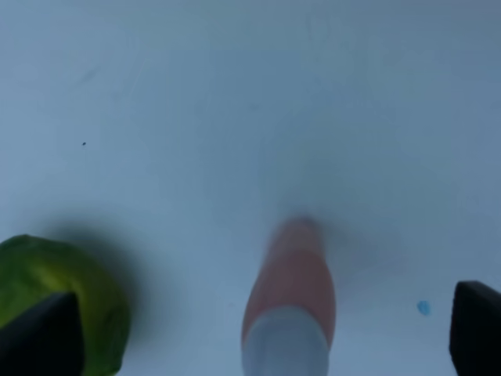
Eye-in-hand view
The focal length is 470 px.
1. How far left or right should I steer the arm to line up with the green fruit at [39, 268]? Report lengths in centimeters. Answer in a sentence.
To be in line with the green fruit at [39, 268], the fingertips should slide 10.4 cm left.
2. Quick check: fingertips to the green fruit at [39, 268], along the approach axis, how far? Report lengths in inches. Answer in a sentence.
The remaining forward travel before the fingers are even with the green fruit at [39, 268] is 3.8 in.
